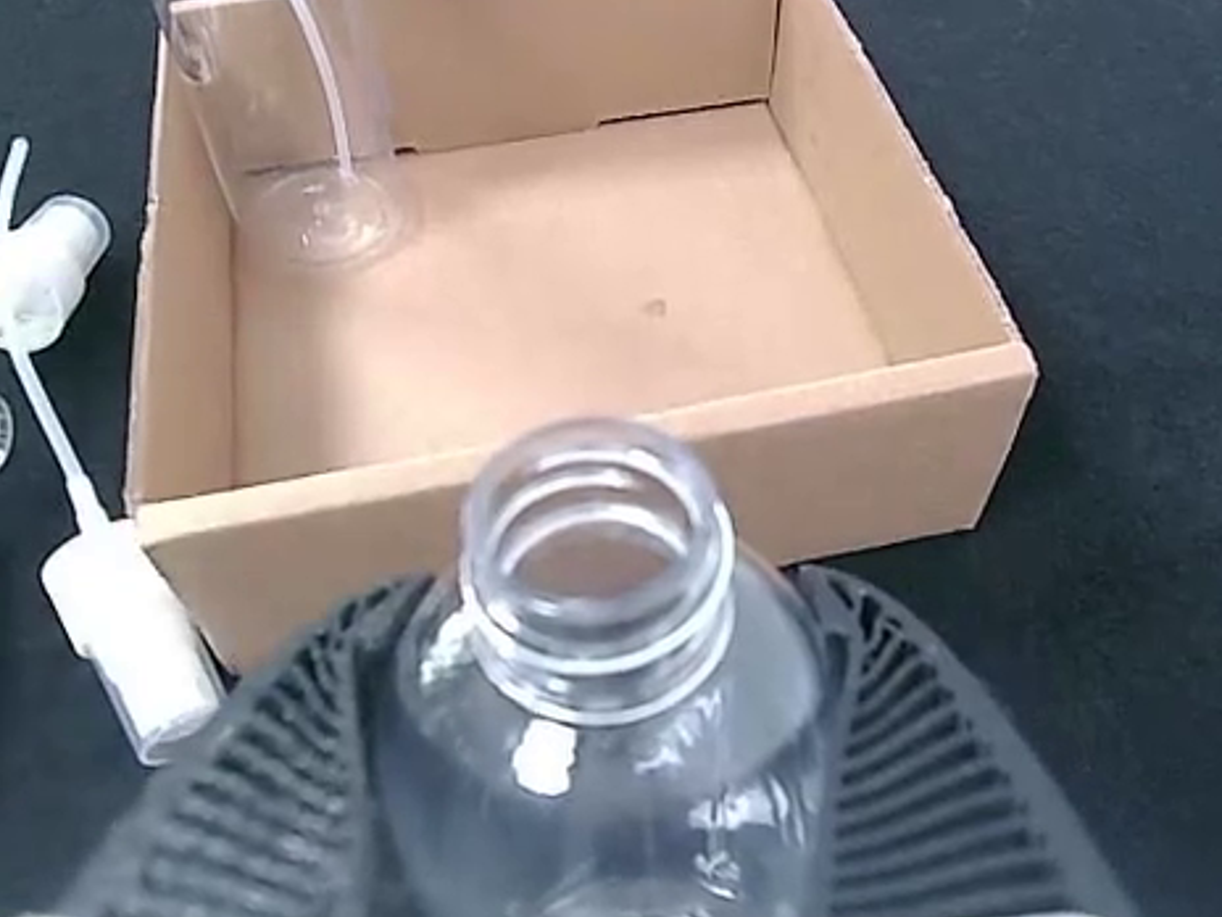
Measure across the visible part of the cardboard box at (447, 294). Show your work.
True size ≈ 14.7 cm
Edges: (136, 355), (945, 198)
Apparent size = √((945 - 136)² + (355 - 198)²) = 824 px
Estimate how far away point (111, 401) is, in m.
0.258
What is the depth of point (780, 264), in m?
0.276
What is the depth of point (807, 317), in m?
0.267
